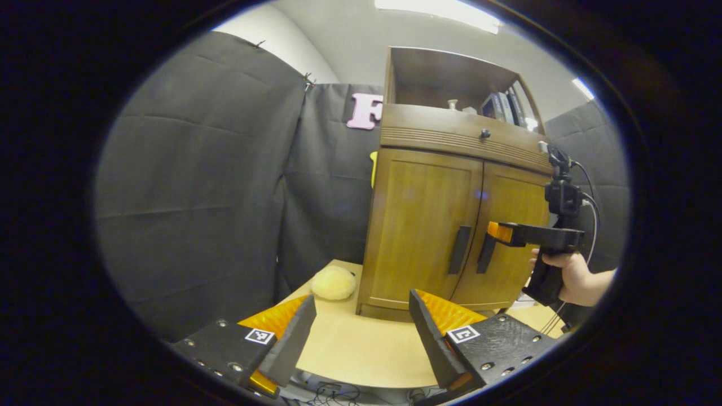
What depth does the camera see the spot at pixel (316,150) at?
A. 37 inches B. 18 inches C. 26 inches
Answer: A
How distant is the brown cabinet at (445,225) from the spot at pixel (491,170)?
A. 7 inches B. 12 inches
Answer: A
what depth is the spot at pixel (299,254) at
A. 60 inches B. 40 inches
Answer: B
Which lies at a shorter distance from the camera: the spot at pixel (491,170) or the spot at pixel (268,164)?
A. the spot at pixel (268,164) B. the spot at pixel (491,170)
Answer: B
